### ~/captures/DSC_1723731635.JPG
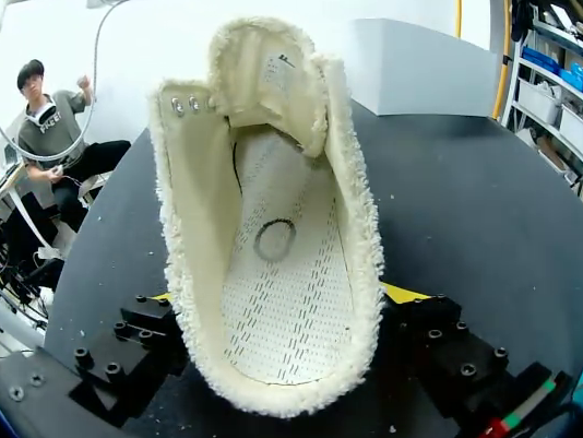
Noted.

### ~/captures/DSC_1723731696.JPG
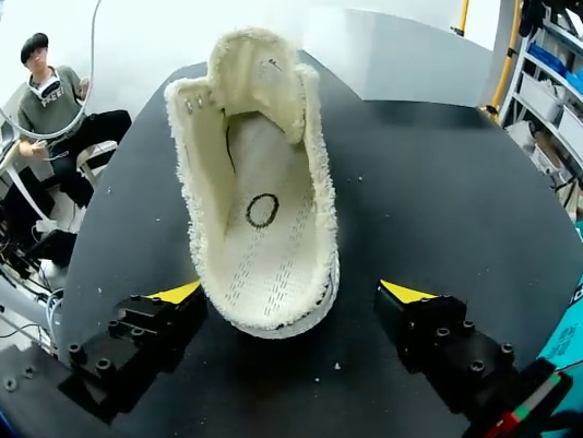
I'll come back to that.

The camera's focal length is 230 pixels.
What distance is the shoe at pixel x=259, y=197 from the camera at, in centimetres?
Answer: ~17.2 cm.
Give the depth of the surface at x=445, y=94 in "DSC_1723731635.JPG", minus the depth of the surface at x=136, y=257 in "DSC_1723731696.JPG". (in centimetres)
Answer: 10.9 cm.
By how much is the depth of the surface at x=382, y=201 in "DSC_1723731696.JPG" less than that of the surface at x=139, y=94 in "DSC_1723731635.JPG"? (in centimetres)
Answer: 94.4 cm.
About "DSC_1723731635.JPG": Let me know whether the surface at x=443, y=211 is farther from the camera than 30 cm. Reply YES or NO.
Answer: NO.
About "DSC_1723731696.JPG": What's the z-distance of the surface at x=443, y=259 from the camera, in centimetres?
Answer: ~15.0 cm.
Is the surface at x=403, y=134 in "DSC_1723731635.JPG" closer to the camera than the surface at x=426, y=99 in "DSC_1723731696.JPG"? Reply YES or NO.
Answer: YES.
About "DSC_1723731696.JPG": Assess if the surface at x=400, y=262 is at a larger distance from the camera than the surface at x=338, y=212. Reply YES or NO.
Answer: NO.
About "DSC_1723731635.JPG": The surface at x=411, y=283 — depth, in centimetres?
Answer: ~11.7 cm.
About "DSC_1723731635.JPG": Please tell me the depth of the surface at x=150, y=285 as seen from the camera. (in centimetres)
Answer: ~12.5 cm.
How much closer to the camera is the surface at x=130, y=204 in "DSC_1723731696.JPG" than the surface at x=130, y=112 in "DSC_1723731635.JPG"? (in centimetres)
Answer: 100.4 cm.
